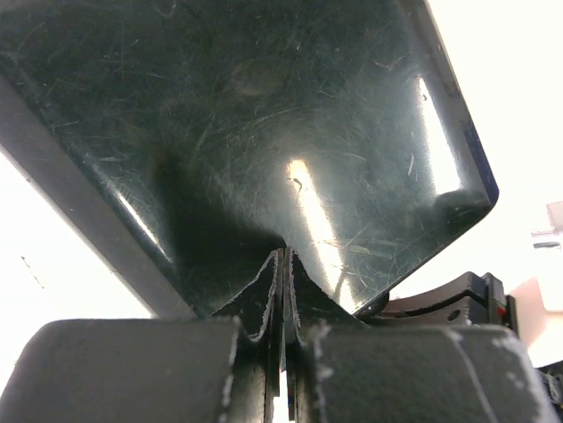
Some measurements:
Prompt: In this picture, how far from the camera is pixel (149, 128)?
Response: 13.6 cm

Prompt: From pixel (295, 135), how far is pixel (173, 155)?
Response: 5.1 cm

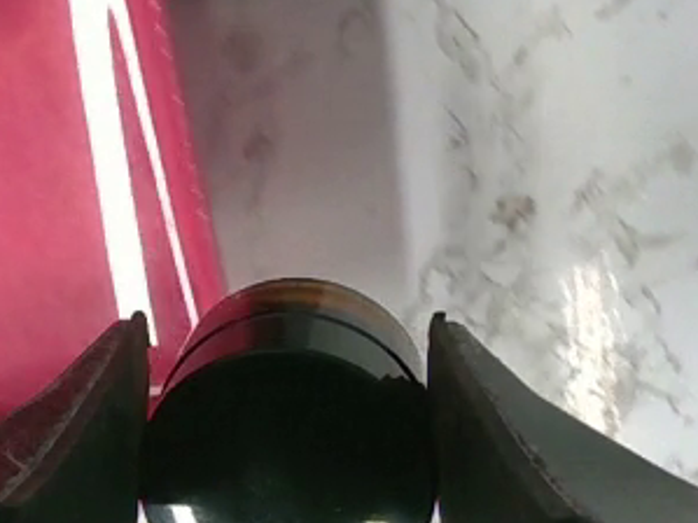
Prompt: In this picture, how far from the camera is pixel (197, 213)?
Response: 20.0 cm

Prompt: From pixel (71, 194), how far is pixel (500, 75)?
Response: 12.9 cm

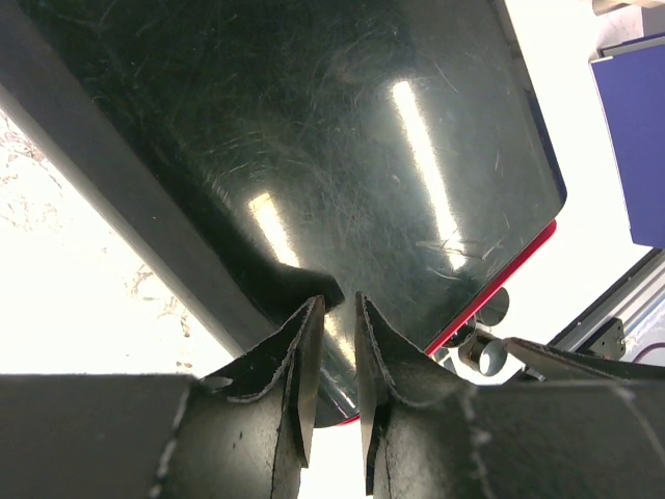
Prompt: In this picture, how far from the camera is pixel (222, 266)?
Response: 14.9 cm

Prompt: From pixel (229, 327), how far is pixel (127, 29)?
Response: 10.7 cm

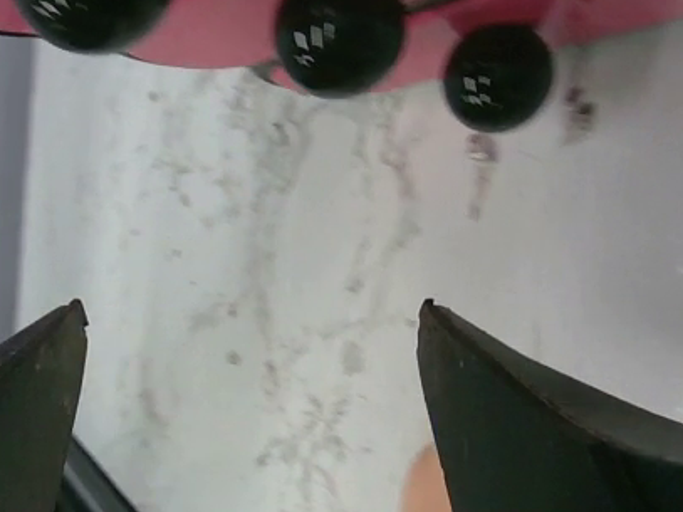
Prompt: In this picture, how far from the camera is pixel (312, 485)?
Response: 30.2 cm

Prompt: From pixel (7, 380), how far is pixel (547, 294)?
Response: 16.6 cm

